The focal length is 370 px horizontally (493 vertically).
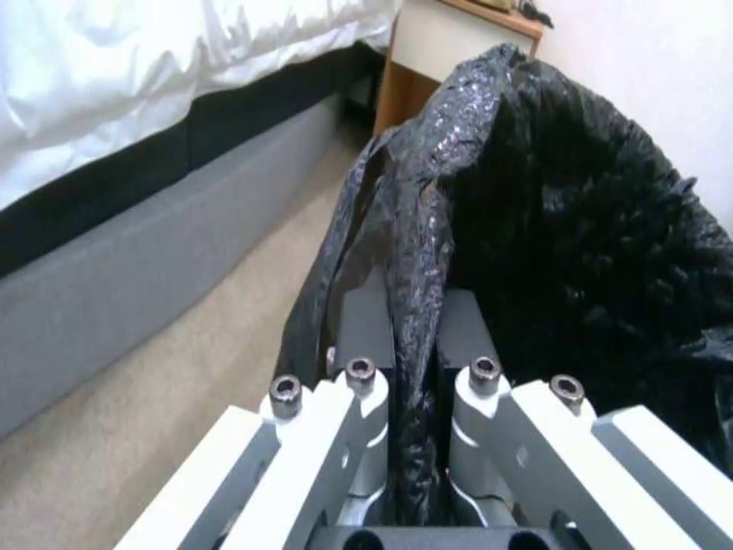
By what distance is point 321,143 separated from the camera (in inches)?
44.97

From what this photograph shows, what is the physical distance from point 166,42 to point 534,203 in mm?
464

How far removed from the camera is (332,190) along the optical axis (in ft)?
3.632

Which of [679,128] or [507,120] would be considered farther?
[679,128]

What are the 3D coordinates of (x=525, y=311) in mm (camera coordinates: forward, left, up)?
(220, -93, -15)

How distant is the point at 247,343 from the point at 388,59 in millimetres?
768

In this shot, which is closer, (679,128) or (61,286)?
(61,286)

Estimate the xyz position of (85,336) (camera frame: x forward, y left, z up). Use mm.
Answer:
(538, 410, -64)

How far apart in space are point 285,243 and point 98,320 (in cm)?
42.2

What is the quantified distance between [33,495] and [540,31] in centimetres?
118.0

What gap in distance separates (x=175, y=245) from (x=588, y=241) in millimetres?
618

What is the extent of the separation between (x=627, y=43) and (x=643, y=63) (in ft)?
0.224

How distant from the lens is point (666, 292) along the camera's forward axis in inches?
8.12

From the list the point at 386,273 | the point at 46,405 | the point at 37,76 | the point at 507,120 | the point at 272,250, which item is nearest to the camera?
the point at 386,273

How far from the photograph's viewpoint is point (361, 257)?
0.425 feet

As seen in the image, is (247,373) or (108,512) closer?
(108,512)

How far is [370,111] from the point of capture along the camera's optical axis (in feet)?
4.985

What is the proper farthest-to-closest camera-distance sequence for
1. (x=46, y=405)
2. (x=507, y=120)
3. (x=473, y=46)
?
1. (x=473, y=46)
2. (x=46, y=405)
3. (x=507, y=120)

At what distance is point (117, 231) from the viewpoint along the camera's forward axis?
1.733ft

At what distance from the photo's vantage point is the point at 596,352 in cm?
23.0

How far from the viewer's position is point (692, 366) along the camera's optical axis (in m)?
0.205

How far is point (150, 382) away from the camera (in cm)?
59.9

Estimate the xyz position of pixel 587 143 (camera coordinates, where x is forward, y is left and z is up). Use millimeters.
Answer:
(175, -103, 48)
